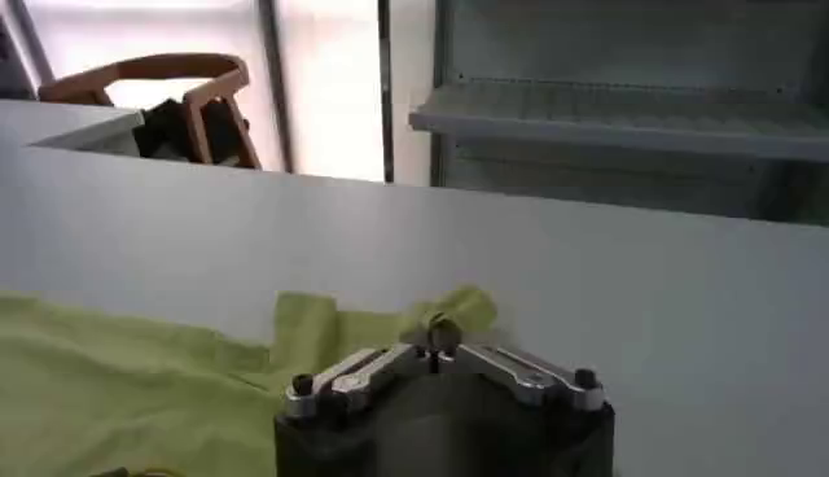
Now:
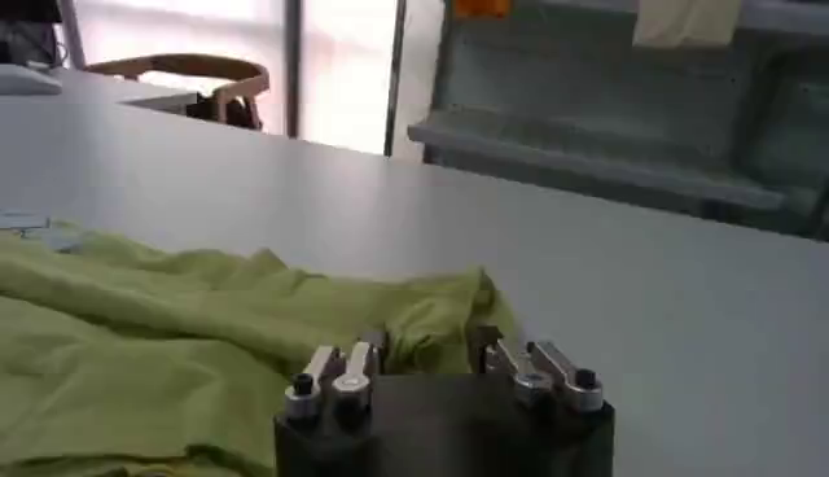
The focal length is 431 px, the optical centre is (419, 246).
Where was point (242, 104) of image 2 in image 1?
[221, 104]
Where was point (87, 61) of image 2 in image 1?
[57, 75]
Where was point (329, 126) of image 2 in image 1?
[322, 115]
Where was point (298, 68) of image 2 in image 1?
[279, 54]
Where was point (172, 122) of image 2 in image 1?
[89, 167]
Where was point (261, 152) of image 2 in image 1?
[197, 206]
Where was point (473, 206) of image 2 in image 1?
[517, 273]
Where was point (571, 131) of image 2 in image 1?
[604, 92]
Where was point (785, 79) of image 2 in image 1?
out of view
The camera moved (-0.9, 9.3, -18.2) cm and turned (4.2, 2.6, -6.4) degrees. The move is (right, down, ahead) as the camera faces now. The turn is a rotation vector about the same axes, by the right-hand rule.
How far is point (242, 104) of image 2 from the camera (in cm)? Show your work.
In image 1: (221, 104)
Lens distortion: small
Without the rotation = (221, 104) rotated by (-4.2, -2.6, 6.4) degrees = (217, 114)
Disparity in x = 217 - 242 = -25 px
Pixels from centre = 217 - 419 = -202 px
Depth = (focal length * move right - pixels from centre * move ahead) / disparity = (431 * (-0.9) - (-202) * (-18.2)) / (-25) = (-387.9 - 3676.4) / (-25) = -4064.3 / (-25) = 162.6 cm
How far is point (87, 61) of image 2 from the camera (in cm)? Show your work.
In image 1: (57, 75)
Lens distortion: small
Without the rotation = (57, 75) rotated by (-4.2, -2.6, 6.4) degrees = (54, 65)
Disparity in x = 54 - 87 = -33 px
Pixels from centre = 54 - 419 = -365 px
Depth = (focal length * move right - pixels from centre * move ahead) / disparity = (431 * (-0.9) - (-365) * (-18.2)) / (-33) = (-387.9 - 6643) / (-33) = -7030.9 / (-33) = 213.1 cm
